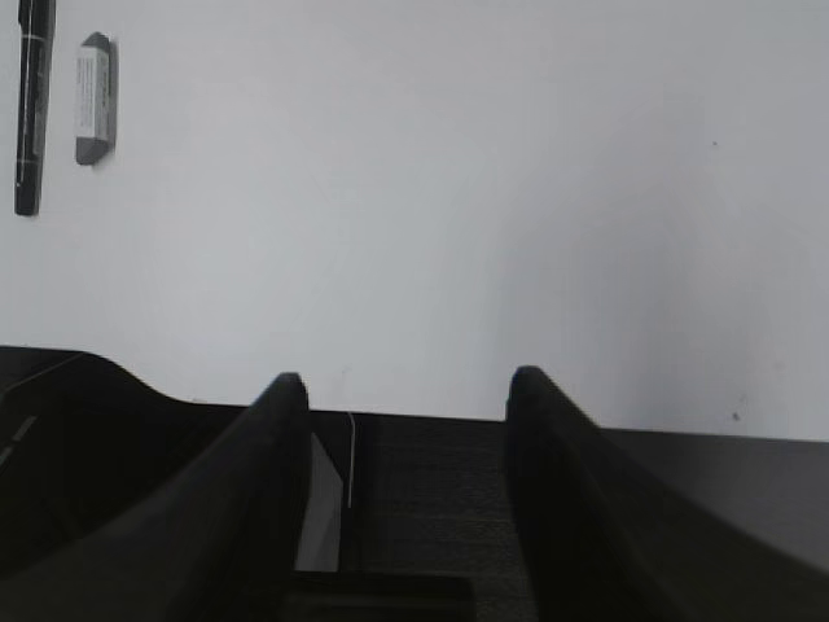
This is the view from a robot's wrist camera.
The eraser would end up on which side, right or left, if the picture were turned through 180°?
right

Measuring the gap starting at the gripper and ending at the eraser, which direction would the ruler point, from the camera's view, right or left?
left

